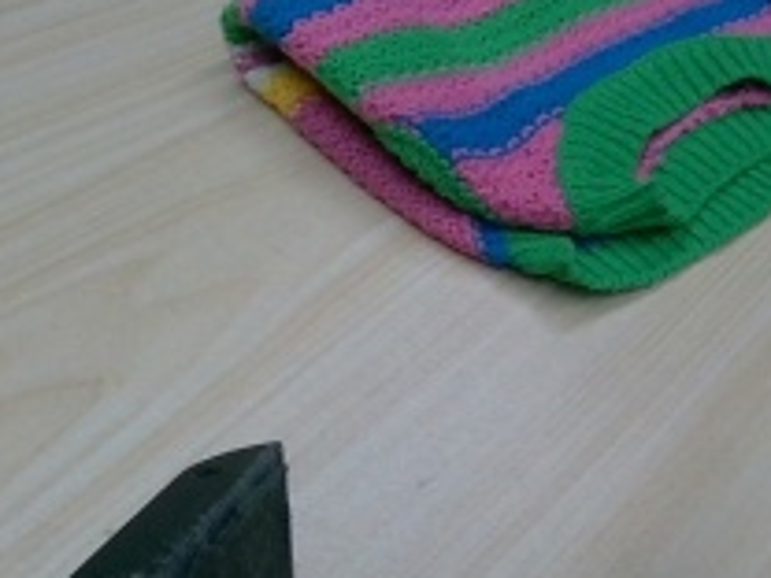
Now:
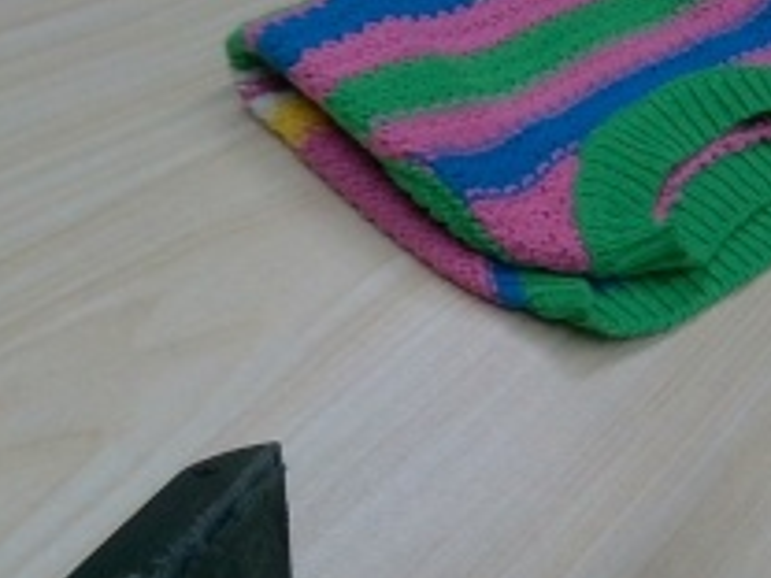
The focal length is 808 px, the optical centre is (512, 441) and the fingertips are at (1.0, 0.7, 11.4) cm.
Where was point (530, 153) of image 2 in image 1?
[515, 118]
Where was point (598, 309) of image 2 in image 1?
[581, 265]
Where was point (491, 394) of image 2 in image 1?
[477, 345]
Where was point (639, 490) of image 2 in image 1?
[621, 435]
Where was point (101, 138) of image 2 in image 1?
[102, 111]
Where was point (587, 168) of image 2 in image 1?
[571, 131]
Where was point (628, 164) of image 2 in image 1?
[610, 128]
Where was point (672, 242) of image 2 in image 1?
[652, 200]
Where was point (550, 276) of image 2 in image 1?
[535, 233]
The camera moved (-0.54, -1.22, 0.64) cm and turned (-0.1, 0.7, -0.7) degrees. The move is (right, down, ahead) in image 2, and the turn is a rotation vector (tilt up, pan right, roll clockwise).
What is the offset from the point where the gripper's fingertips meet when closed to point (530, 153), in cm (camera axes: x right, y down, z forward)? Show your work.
Match in image 1: (515, 118)
Lens distortion: small
Without the rotation = (515, 118) rotated by (0.1, -0.7, 0.7) degrees = (509, 116)
Parallax in y = 116 - 153 = -37 px
Pixels from centre = 116 - 441 = -325 px
Depth = (focal length × move down - pixels from centre × move ahead) / parallax = (808 × (-1.22) - (-325) × 0.64) / (-37) = (-985.76 - (-208)) / (-37) = -777.76 / (-37) = 21.0 cm
Right of the camera = (x - centre x) × depth / focal length = (530 - 512) × 21.0 / 808 = 0.5 cm
Down from the camera = (y - centre y) × depth / focal length = (153 - 441) × 21.0 / 808 = -7.5 cm
From the fingertips = (right, down, depth) - fingertips = (0.5, -7.5, 21.0) - (1.0, 0.7, 11.4) = (-0.5, -8.2, 9.6) cm
Would closing now pinch that exact spot? no
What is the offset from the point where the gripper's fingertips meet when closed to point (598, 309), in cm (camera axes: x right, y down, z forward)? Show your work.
Match in image 1: (581, 265)
Lens distortion: small
Without the rotation = (581, 265) rotated by (0.1, -0.7, 0.7) degrees = (573, 264)
Parallax in y = 264 - 309 = -45 px
Pixels from centre = 264 - 441 = -177 px
Depth = (focal length × move down - pixels from centre × move ahead) / parallax = (808 × (-1.22) - (-177) × 0.64) / (-45) = (-985.76 - (-113.28)) / (-45) = -872.48 / (-45) = 19.4 cm
Right of the camera = (x - centre x) × depth / focal length = (598 - 512) × 19.4 / 808 = 2.1 cm
Down from the camera = (y - centre y) × depth / focal length = (309 - 441) × 19.4 / 808 = -3.2 cm
From the fingertips = (right, down, depth) - fingertips = (2.1, -3.2, 19.4) - (1.0, 0.7, 11.4) = (1.1, -3.9, 8.0) cm
Would closing now pinch that exact spot? no
